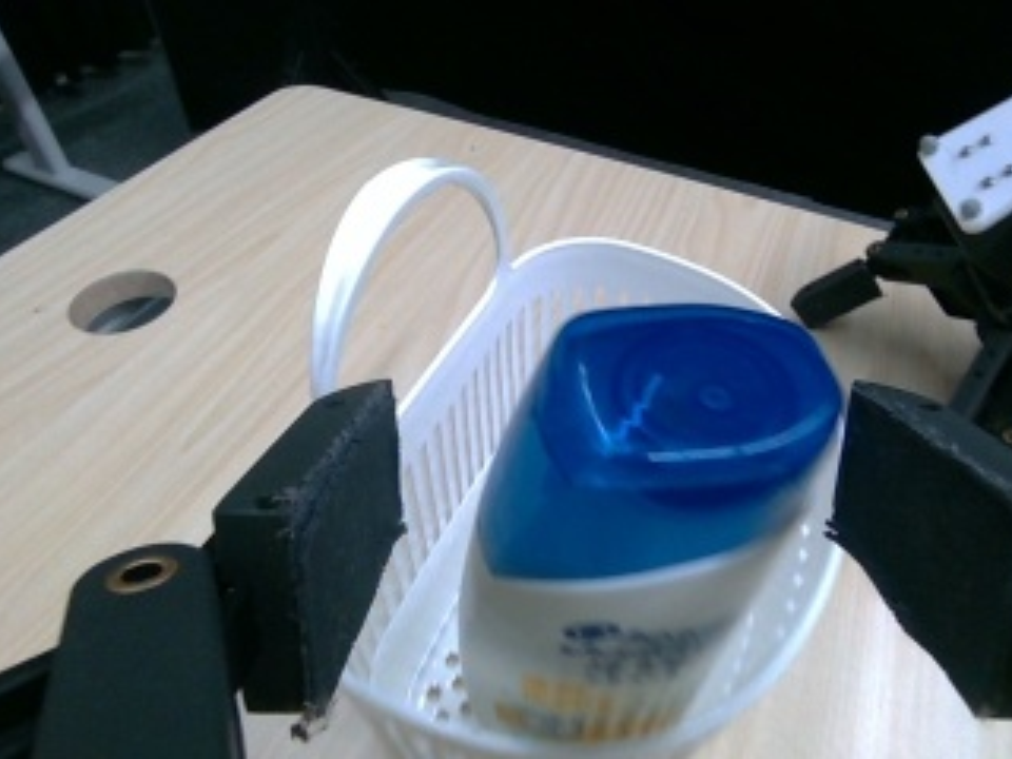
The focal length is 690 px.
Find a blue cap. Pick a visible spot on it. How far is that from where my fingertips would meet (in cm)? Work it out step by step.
Where the fingertips would meet: pixel (618, 425), depth ≈ 11.4 cm
Blue cap: pixel (668, 434), depth ≈ 9.4 cm
Ahead = object depth − fingertip depth = 9.4 − 11.4 = -2.0 cm
Right of the fingertips ≈ 0.5 cm
Down from the fingertips ≈ 0.0 cm
Distance = √(ahead² + right² + down²) = √((-2.0)² + 0.5² + 0.0²) = 2.1 cm
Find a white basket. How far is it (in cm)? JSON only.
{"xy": [580, 276], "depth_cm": 23.3}
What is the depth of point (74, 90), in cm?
175.0
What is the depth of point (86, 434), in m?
0.29
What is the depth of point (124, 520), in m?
0.26
